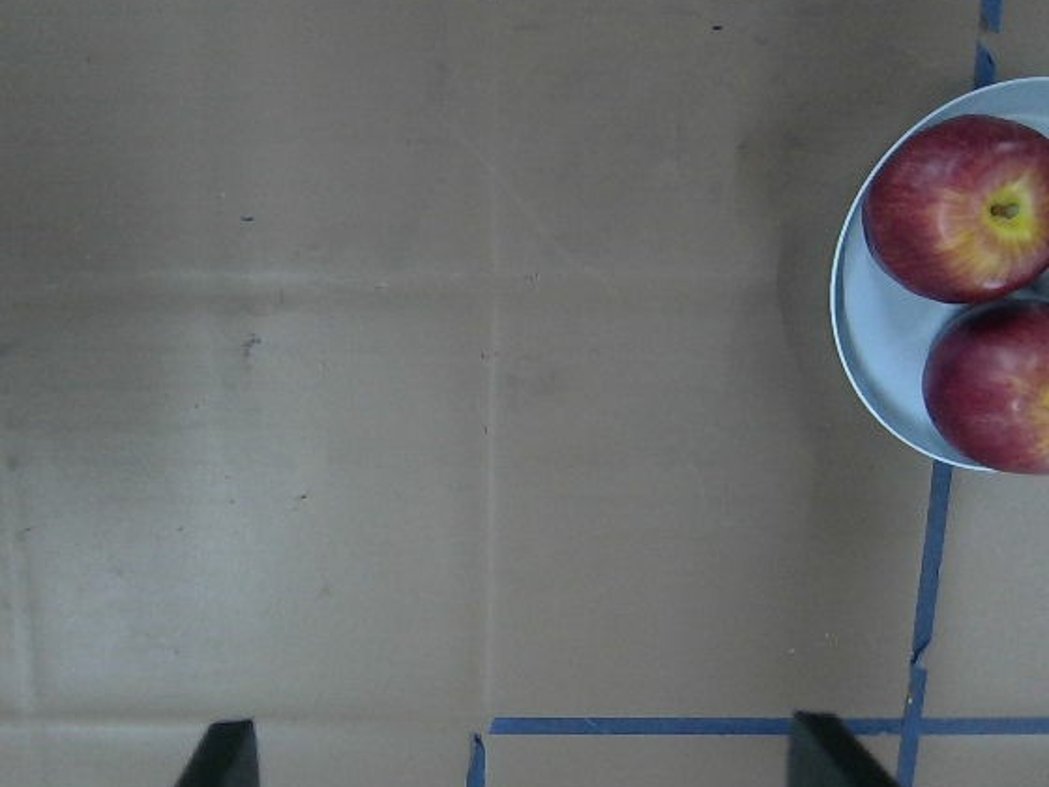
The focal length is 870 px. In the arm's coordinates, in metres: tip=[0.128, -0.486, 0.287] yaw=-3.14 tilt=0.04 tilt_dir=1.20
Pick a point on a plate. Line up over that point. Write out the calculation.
Plate: pixel (885, 325)
Where the gripper would land: (487, 463)
Error right in the picture ≈ 0.194 m
Error up in the picture ≈ 0.068 m
Picture right, in the arm's axes = (cos(yaw), sin(yaw)) = (cos(-3.14), sin(-3.14)) = (-1.000, -0.002)
Picture up, in the arm's axes = (-sin(yaw), cos(yaw)) = (0.002, -1.000)
Move = error right × picture right + error up × picture up = 0.194 × (-1.000, -0.002) + 0.068 × (0.002, -1.000) = (-0.194, -0.068) m
Target = tip + move = (0.128, -0.486) + (-0.194, -0.068) = (-0.066, -0.554) m
Length of the move = √((-0.194)² + (-0.068)²) = 0.206 m
Already lined up (within 0.02 m)? 0.206 ≥ 0.02, so no
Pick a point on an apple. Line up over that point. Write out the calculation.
Apple: pixel (956, 208)
Where the gripper would land: (487, 463)
Error right in the picture ≈ 0.191 m
Error up in the picture ≈ 0.116 m
Picture right, in the arm's axes = (cos(yaw), sin(yaw)) = (cos(-3.14), sin(-3.14)) = (-1.000, -0.002)
Picture up, in the arm's axes = (-sin(yaw), cos(yaw)) = (0.002, -1.000)
Move = error right × picture right + error up × picture up = 0.191 × (-1.000, -0.002) + 0.116 × (0.002, -1.000) = (-0.191, -0.116) m
Target = tip + move = (0.128, -0.486) + (-0.191, -0.116) = (-0.063, -0.602) m
Length of the move = √((-0.191)² + (-0.116)²) = 0.223 m
Already lined up (within 0.02 m)? 0.223 ≥ 0.02, so no
